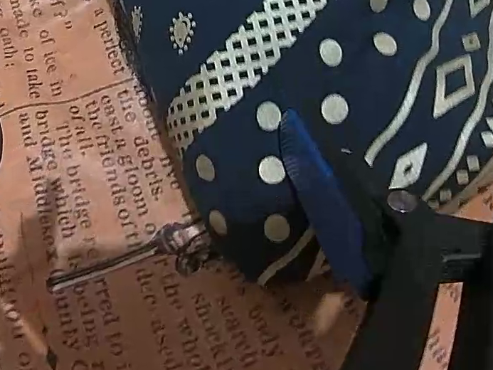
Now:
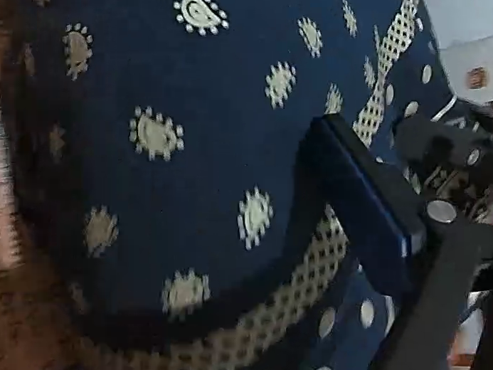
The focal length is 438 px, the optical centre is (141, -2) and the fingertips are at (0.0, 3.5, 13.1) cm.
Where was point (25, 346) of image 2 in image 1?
[166, 200]
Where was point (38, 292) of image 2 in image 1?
[168, 157]
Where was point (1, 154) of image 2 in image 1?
[125, 60]
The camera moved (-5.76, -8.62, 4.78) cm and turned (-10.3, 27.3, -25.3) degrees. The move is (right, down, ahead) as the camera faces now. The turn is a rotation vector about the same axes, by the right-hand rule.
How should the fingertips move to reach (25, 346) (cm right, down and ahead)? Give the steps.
Same point in image 1: (166, 200)
Lens distortion: too large to triangulate
Estimated depth: about 11.3 cm
Right of the camera: about -4.0 cm
Down from the camera: about 12.2 cm
Offset = (right, down, depth) - fingertips = (-4.0, 12.2, 11.3) - (0.0, 3.5, 13.1) = (-4.0, 8.7, -1.8) cm
Between the fingers? no
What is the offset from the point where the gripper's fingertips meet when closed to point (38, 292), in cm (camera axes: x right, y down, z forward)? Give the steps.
Same point in image 1: (168, 157)
Lens distortion: too large to triangulate
Estimated depth: about 12.5 cm
Right of the camera: about -3.6 cm
Down from the camera: about 10.3 cm
Offset = (right, down, depth) - fingertips = (-3.6, 10.3, 12.5) - (0.0, 3.5, 13.1) = (-3.6, 6.8, -0.6) cm
Between the fingers? no
